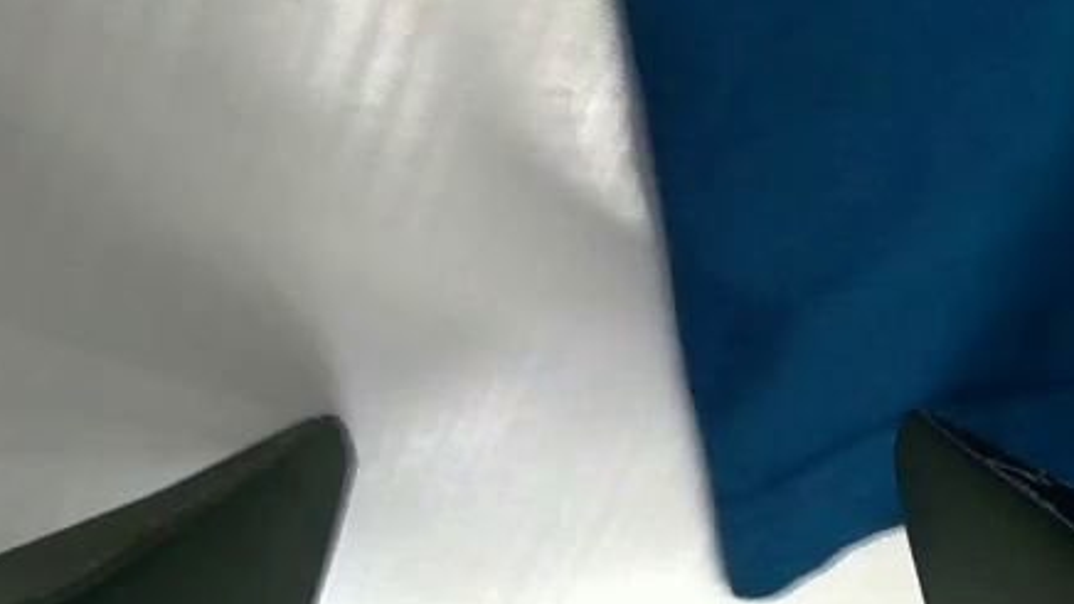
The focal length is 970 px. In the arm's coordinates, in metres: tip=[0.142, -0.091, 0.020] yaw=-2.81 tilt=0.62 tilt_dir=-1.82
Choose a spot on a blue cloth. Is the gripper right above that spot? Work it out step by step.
Blue cloth: pixel (1013, 8)
Going straight down, the gripper lands at: (576, 392)
Gap right in the picture ≈ 0.080 m
Gap up in the picture ≈ 0.061 m
Picture right, in the arm's axes = (cos(yaw), sin(yaw)) = (cos(-2.81), sin(-2.81)) = (-0.946, -0.326)
Picture up, in the arm's axes = (-sin(yaw), cos(yaw)) = (0.326, -0.946)
Move = gap right × picture right + gap up × picture up = 0.080 × (-0.946, -0.326) + 0.061 × (0.326, -0.946) = (-0.056, -0.084) m
Goal = tip + move = (0.142, -0.091) + (-0.056, -0.084) = (0.086, -0.175) m
Distance to move = √((-0.056)² + (-0.084)²) = 0.101 m
Lined up (within 0.02 m)? 0.101 ≥ 0.02, so no
